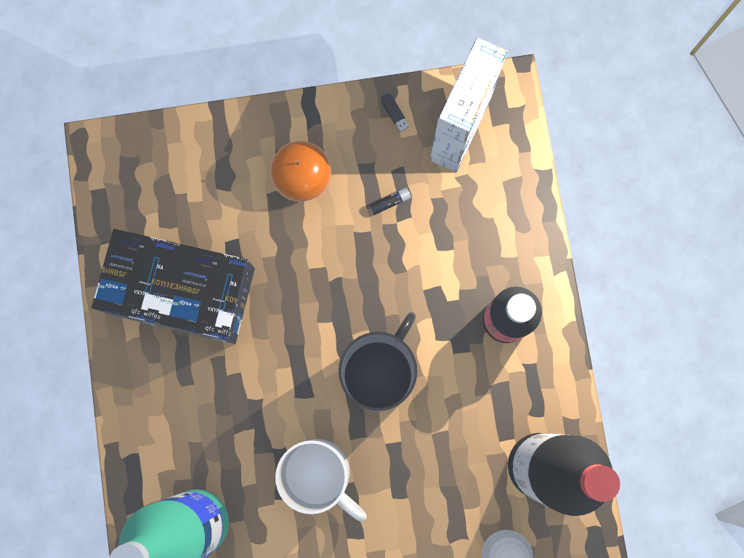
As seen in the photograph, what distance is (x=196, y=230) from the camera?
1.126 meters

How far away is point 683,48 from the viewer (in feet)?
7.020

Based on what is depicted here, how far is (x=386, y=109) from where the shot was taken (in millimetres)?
1139

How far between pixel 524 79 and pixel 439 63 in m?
1.017

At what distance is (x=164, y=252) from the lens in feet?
3.461

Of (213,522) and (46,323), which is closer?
(213,522)

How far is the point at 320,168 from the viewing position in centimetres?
107.8

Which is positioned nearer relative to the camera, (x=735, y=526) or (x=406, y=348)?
(x=406, y=348)

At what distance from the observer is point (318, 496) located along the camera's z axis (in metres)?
1.074

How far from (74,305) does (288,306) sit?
1100 millimetres

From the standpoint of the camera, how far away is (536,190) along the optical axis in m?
1.131

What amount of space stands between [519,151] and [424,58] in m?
1.063

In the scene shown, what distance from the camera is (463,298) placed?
3.647ft

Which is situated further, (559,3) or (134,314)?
(559,3)

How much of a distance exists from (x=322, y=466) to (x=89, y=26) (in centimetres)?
146.9

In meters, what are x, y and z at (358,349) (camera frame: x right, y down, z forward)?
(-0.016, 0.083, 1.099)

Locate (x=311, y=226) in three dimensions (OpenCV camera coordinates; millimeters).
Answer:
(-73, -64, 1126)
